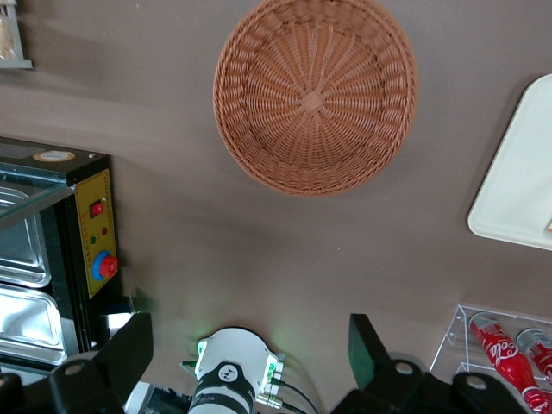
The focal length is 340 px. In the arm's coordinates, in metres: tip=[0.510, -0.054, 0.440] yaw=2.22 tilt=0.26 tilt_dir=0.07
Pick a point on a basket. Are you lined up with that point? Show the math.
Basket: at (315, 95)
Spot straight below the gripper: (305, 148)
Gap right in the image: about 0.014 m
Gap up in the image: about 0.083 m
Image right, in the arm's axes = (cos(yaw), sin(yaw)) = (cos(2.22), sin(2.22)) = (-0.605, 0.797)
Image up, in the arm's axes = (-sin(yaw), cos(yaw)) = (-0.797, -0.605)
Move = gap right * image right + gap up * image up = 0.014 * (-0.605, 0.797) + 0.083 * (-0.797, -0.605) = (-0.075, -0.039) m
Target = tip + move = (0.510, -0.054) + (-0.075, -0.039) = (0.435, -0.093) m
Length of the move = sqrt((-0.075)^2 + (-0.039)^2) = 0.085 m
Lined up (within 0.02 m)? 0.085 >= 0.02, so no
